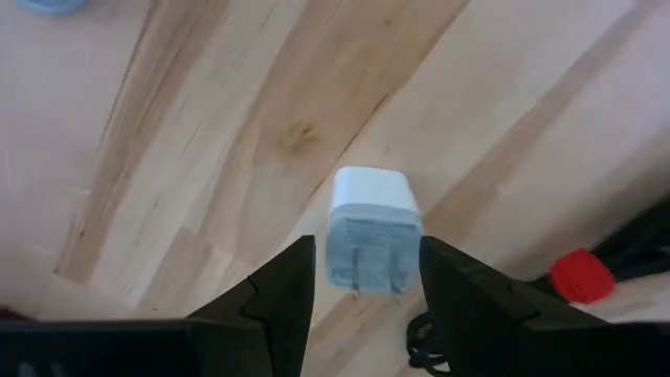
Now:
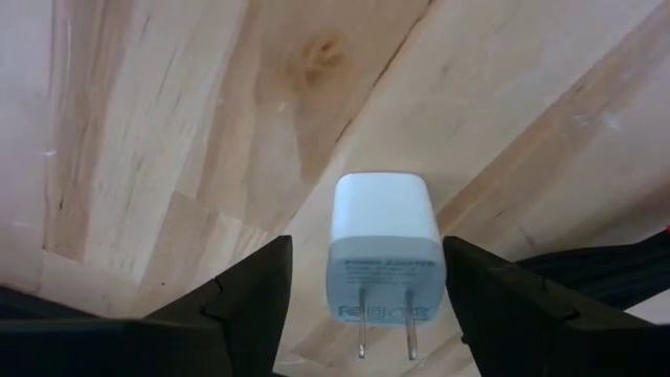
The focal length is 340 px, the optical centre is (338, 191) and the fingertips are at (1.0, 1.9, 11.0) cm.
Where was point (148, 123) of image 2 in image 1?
[169, 174]
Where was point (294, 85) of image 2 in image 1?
[282, 154]
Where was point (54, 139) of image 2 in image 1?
[92, 182]
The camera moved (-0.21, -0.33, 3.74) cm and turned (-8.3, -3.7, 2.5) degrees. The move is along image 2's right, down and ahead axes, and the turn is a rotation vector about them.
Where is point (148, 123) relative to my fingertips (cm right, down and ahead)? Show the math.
Same point in image 1: (169, 174)
Lens distortion: small
With the camera's turn undone = (169, 174) rotated by (8.3, 3.7, -2.5) degrees = (192, 132)
Parallax in x = 192 - 148 = 44 px
Pixels from centre = 192 - 338 = -146 px
Depth = (focal length * move right - pixels from centre * move ahead) / parallax = (340 * (-0.21) - (-146) * 3.74) / 44 = (-71.4 - (-546.04)) / 44 = 474.64 / 44 = 10.8 cm
Right of the camera = (x - centre x) * depth / focal length = (148 - 338) * 10.8 / 340 = -6.0 cm
Down from the camera = (y - centre y) * depth / focal length = (123 - 191) * 10.8 / 340 = -2.2 cm
From the fingertips = (right, down, depth) - fingertips = (-6.0, -2.2, 10.8) - (1.0, 1.9, 11.0) = (-7.0, -4.1, -0.2) cm
If I closed now, would that point be between the fingertips? no
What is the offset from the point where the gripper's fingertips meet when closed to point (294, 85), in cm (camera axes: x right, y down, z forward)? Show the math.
Same point in image 1: (282, 154)
Lens distortion: small
With the camera's turn undone = (282, 154) rotated by (8.3, 3.7, -2.5) degrees = (301, 106)
Parallax in y = 106 - 85 = 21 px
Pixels from centre = 106 - 191 = -85 px
Depth = (focal length * move down - pixels from centre * move ahead) / parallax = (340 * (-0.33) - (-85) * 3.74) / 21 = (-112.2 - (-317.9)) / 21 = 205.7 / 21 = 9.8 cm
Right of the camera = (x - centre x) * depth / focal length = (294 - 338) * 9.8 / 340 = -1.3 cm
Down from the camera = (y - centre y) * depth / focal length = (85 - 191) * 9.8 / 340 = -3.1 cm
From the fingertips = (right, down, depth) - fingertips = (-1.3, -3.1, 9.8) - (1.0, 1.9, 11.0) = (-2.3, -5.0, -1.2) cm
If I closed now, would that point be between the fingertips? no
